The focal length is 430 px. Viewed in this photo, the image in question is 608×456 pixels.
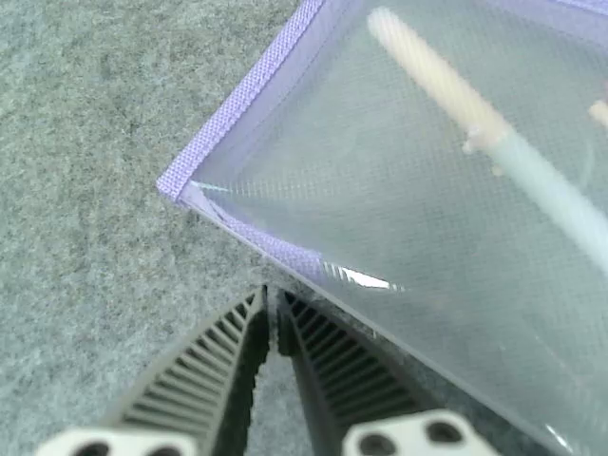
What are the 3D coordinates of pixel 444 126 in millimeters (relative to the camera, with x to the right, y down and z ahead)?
(54, -39, 163)

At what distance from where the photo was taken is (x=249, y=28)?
0.187m

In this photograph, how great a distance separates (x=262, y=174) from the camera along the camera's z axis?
0.168 metres

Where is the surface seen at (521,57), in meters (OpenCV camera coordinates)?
(0.084, -0.066, 0.166)

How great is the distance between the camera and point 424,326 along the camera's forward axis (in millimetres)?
145

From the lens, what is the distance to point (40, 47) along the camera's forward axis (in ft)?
0.659

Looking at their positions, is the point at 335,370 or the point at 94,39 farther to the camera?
the point at 94,39

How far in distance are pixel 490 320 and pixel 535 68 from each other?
0.320 ft

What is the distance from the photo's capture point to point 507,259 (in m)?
0.147

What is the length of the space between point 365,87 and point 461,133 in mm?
41

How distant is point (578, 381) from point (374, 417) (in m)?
0.092

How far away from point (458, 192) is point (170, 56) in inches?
5.29

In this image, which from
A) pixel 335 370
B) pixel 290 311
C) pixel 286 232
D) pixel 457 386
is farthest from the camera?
pixel 286 232

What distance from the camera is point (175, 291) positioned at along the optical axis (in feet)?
0.528

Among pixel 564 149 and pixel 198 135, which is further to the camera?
pixel 198 135

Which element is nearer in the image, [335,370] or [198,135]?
[335,370]

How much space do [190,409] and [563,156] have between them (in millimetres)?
148

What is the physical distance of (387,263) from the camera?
153 millimetres

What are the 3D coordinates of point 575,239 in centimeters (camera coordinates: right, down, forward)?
(9.3, 0.4, 14.6)

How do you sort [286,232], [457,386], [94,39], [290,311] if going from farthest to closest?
[94,39]
[286,232]
[457,386]
[290,311]

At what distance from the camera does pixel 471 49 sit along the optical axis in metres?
0.170

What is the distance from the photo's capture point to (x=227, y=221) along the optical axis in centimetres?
16.5

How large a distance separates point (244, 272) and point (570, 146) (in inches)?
4.97
